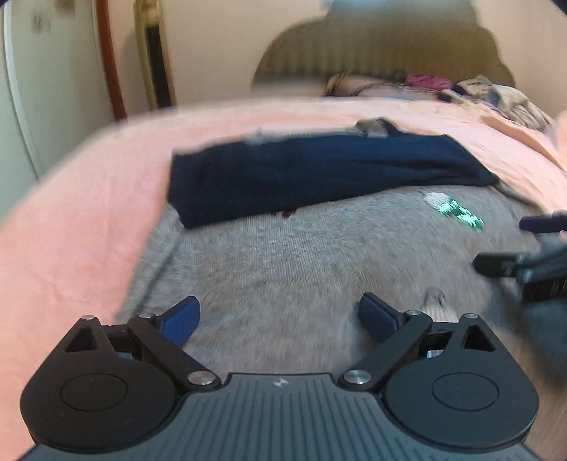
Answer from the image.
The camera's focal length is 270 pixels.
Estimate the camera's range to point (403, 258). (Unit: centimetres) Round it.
Estimated at 17 cm.
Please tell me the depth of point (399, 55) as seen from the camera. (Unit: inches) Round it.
Somewhere near 44 in.
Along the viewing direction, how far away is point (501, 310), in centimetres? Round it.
That's 12 cm.
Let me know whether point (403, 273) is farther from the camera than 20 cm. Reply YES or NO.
NO
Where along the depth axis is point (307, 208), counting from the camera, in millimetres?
Somewhere near 219 mm.
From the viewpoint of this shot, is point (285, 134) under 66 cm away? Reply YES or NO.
YES
